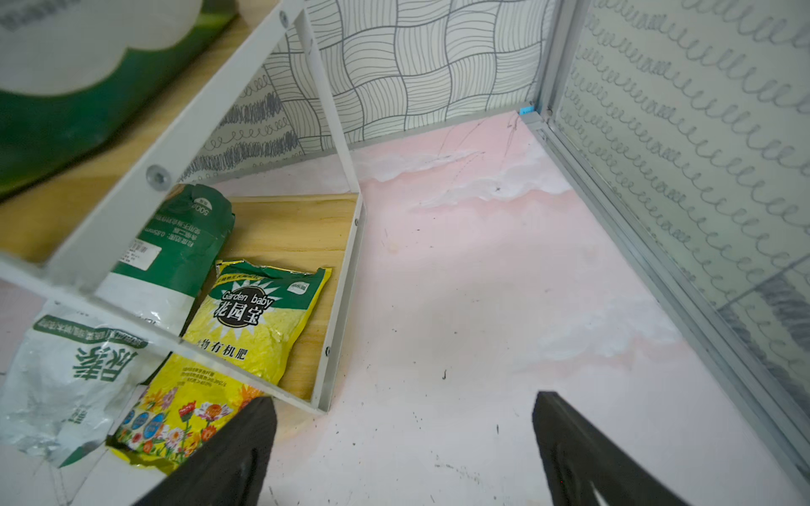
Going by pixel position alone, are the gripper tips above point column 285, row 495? yes
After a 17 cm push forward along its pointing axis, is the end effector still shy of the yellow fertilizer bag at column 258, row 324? no
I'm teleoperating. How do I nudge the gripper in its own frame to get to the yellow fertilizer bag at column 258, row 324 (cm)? left: 11.0 cm; down: 5.7 cm; forward: 10.5 cm
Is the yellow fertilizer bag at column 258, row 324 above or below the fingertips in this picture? above
